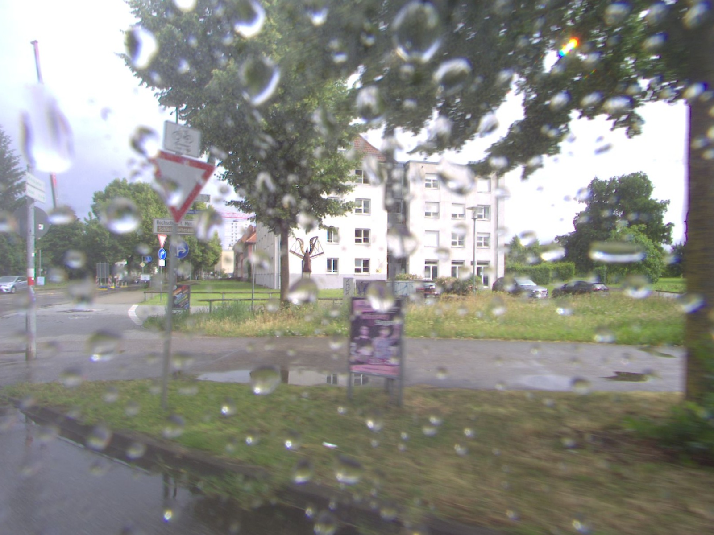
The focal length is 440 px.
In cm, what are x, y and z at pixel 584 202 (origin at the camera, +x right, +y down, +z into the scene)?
(3743, -1026, 7412)

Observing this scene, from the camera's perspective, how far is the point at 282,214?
40.9 ft

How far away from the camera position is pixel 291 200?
12707mm

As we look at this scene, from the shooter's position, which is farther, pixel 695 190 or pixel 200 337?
pixel 200 337

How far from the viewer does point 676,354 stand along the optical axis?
28.9ft

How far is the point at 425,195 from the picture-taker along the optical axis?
43158 millimetres

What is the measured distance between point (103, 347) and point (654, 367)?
10600 mm

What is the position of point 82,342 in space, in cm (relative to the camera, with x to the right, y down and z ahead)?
(-630, 166, 976)

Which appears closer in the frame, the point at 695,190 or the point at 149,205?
the point at 695,190

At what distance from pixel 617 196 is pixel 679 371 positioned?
73256mm

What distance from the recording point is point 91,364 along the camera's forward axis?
291 inches

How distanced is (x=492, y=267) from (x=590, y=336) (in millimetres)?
36242

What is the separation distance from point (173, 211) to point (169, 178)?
0.34 meters

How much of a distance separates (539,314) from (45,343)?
1245 centimetres

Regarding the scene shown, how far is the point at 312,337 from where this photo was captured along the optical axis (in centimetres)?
1058

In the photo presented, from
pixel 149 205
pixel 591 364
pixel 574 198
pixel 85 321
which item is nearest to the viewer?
pixel 149 205

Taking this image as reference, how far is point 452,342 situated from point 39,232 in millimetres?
8772

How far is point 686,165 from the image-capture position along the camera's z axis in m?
4.12

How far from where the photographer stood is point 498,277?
45492mm

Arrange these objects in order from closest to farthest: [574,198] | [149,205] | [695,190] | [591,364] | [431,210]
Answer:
1. [695,190]
2. [149,205]
3. [591,364]
4. [431,210]
5. [574,198]

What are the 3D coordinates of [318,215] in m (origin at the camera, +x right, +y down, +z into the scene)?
(-1.31, -1.71, 14.91)

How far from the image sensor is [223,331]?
1129 cm

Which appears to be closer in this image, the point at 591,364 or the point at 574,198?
the point at 591,364
